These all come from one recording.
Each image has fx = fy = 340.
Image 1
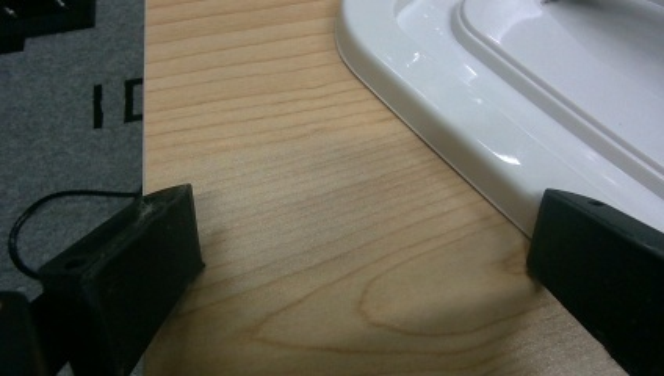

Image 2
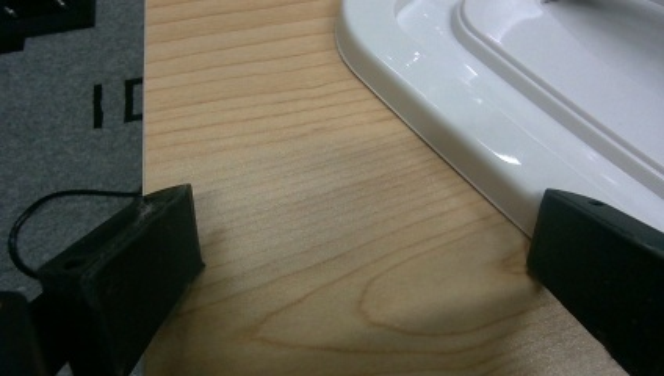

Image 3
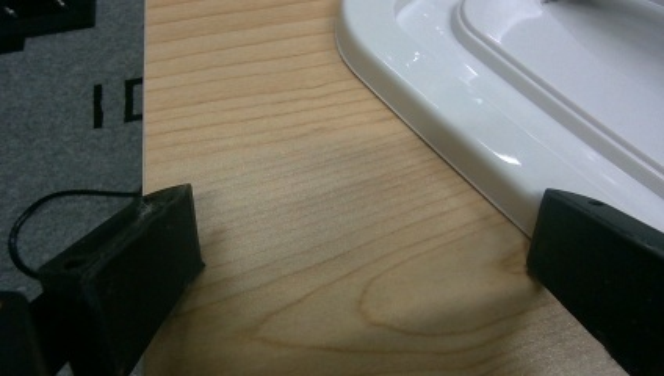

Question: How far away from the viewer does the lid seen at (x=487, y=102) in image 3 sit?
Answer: 10.8 cm.

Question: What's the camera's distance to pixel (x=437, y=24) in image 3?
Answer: 13.4 cm.

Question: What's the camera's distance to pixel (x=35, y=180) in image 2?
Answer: 80.0 cm.

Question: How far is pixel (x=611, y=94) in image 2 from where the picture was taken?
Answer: 12.3 cm.

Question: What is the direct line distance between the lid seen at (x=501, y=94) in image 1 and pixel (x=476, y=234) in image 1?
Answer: 5.5 cm.

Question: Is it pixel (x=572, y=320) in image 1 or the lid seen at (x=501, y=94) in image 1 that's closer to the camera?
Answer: Pixel (x=572, y=320) in image 1.

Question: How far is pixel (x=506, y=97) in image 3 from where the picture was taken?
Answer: 12.3 cm.

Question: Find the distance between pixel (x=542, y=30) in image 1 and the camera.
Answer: 13.7 cm.

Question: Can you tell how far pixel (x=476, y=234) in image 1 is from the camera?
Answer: 10.3 cm.

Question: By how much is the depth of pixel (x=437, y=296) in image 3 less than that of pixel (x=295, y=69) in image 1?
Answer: 3.5 cm.

